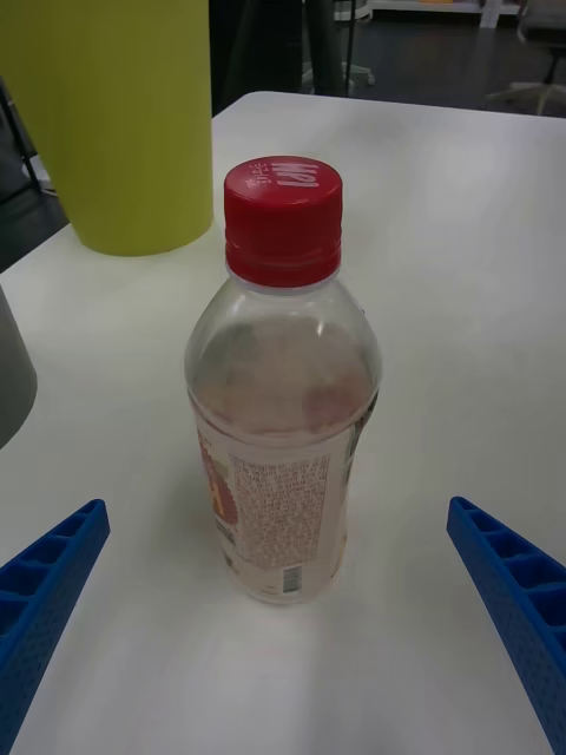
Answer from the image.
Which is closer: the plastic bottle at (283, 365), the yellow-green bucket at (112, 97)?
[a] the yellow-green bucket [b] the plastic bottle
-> b
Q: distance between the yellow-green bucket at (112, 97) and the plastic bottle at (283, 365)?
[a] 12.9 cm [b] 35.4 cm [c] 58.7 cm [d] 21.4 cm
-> b
